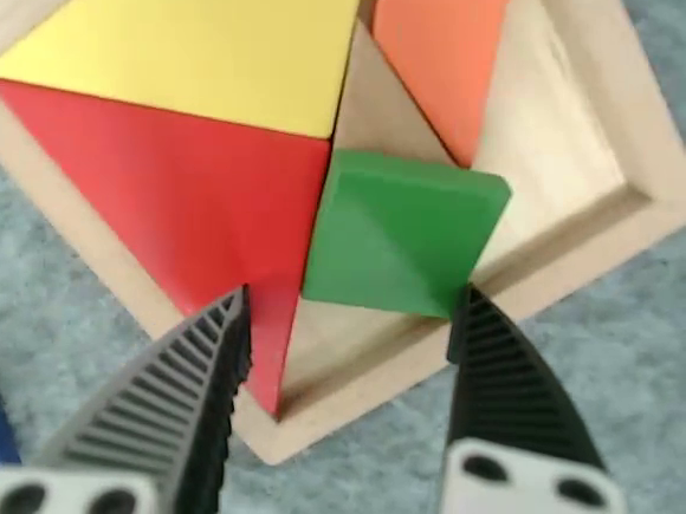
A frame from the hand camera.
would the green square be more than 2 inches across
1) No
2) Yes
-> 1) No
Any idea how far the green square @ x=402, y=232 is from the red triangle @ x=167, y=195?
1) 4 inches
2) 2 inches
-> 2) 2 inches
